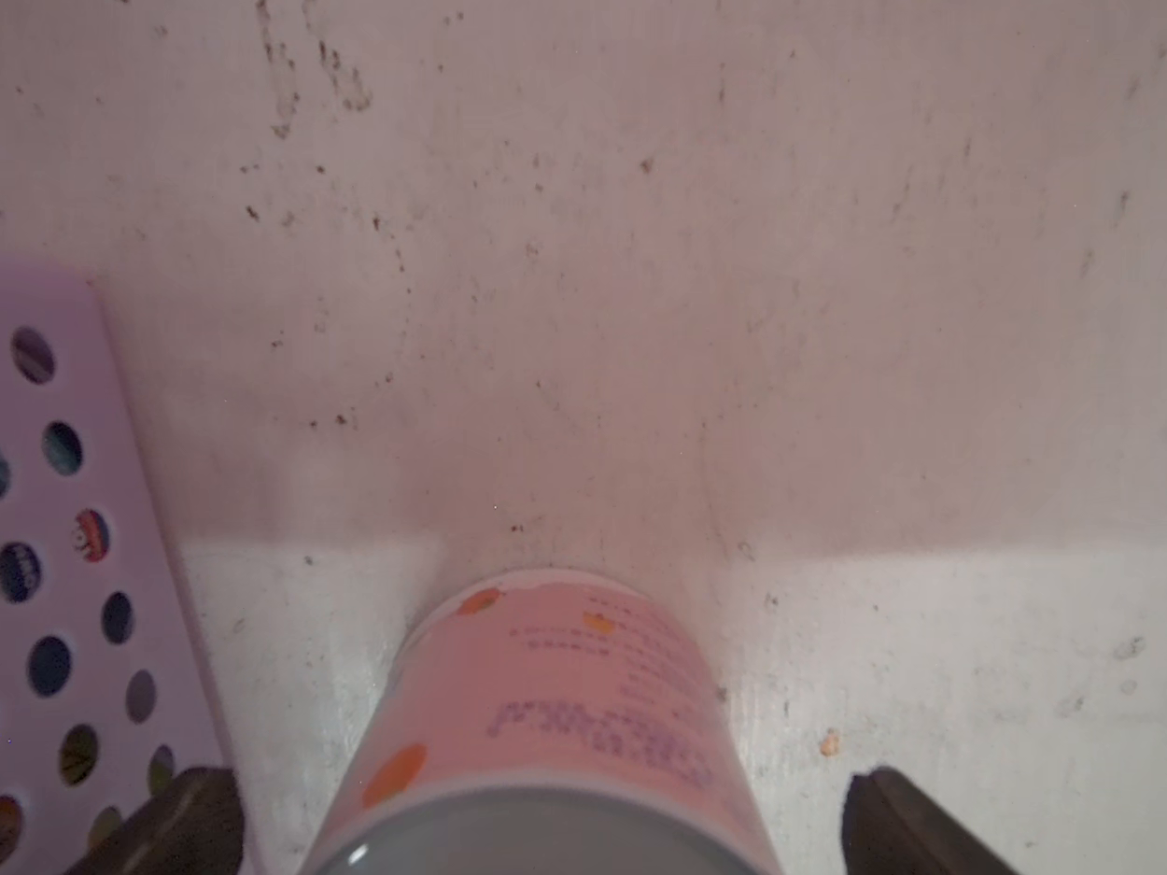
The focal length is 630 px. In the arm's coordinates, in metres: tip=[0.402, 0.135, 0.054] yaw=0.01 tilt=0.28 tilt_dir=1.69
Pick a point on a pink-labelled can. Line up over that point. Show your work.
Pink-labelled can: pixel (560, 715)
Spot straight below the gripper: (556, 807)
Error right in the image ≈ 0.000 m
Error up in the image ≈ 0.020 m
Image right, in the arm's axes = (cos(yaw), sin(yaw)) = (cos(0.01), sin(0.01)) = (1.000, 0.010)
Image up, in the arm's axes = (-sin(yaw), cos(yaw)) = (-0.010, 1.000)
Move = error right × image right + error up × image up = 0.000 × (1.000, 0.010) + 0.020 × (-0.010, 1.000) = (0.000, 0.020) m
Goal = tip + move = (0.402, 0.135) + (0.000, 0.020) = (0.402, 0.155) m
Length of the move = √(0.000² + 0.020²) = 0.02000 m
Lined up already (within 0.02 m)? 0.02000 ≥ 0.02, so no
